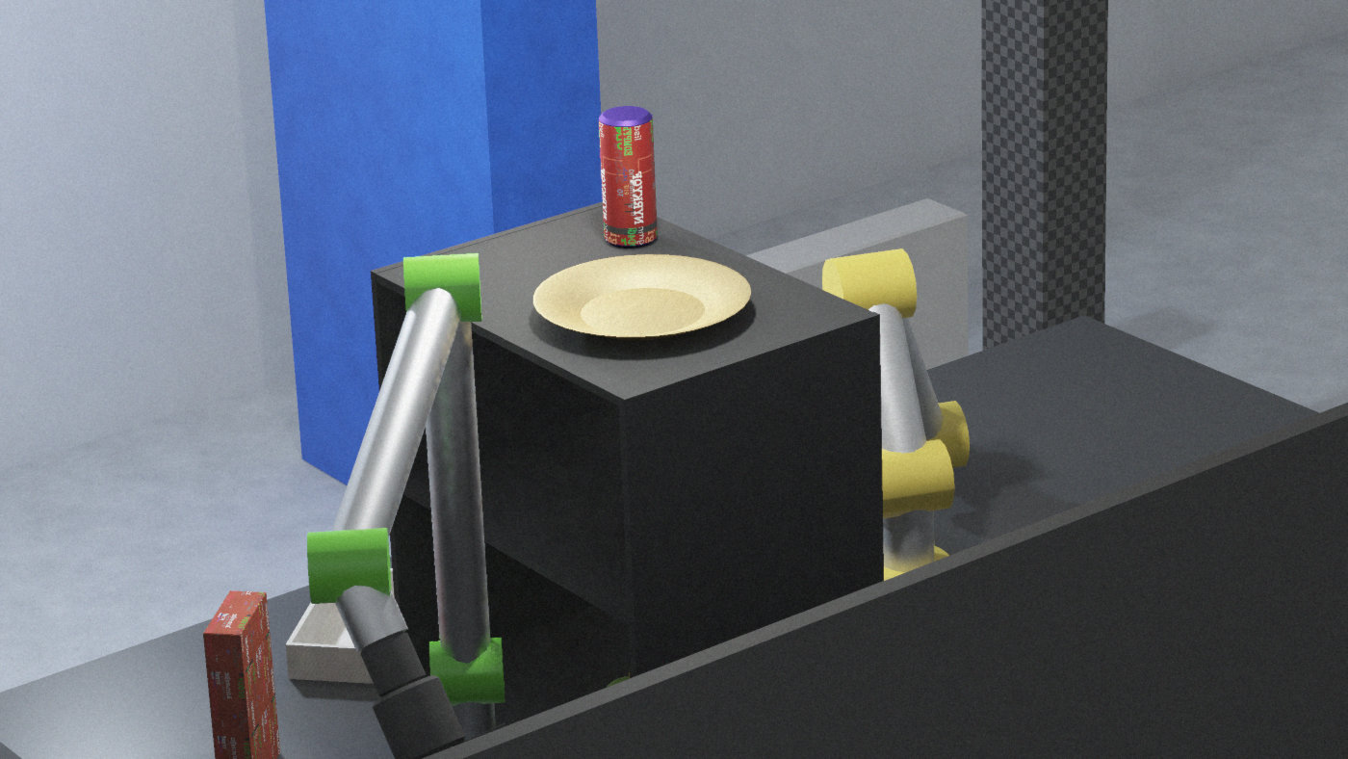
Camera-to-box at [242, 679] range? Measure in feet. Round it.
Close to 12 feet.
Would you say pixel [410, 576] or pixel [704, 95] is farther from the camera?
Pixel [704, 95] is farther.
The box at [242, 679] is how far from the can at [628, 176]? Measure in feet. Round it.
2 feet or so.
